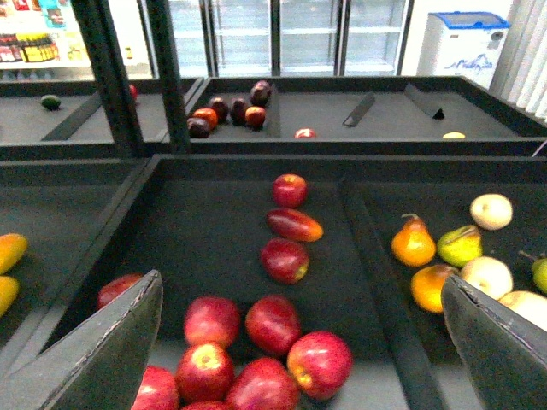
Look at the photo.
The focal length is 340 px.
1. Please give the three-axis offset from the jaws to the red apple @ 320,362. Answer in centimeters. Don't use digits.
right: five centimetres; down: thirty-two centimetres; forward: twenty centimetres
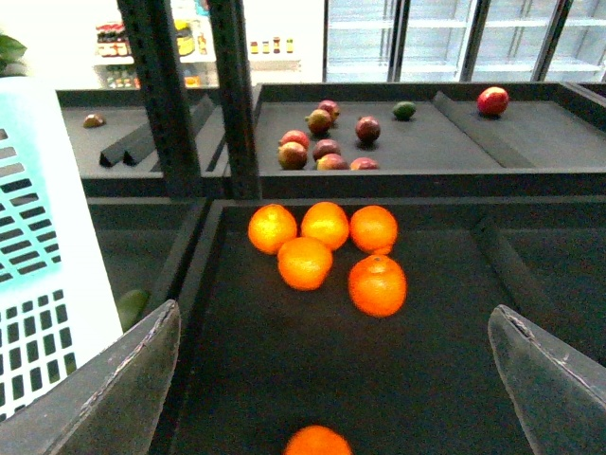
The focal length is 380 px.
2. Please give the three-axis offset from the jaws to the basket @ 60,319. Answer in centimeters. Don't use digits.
left: twenty-five centimetres; down: nineteen centimetres; forward: twenty centimetres
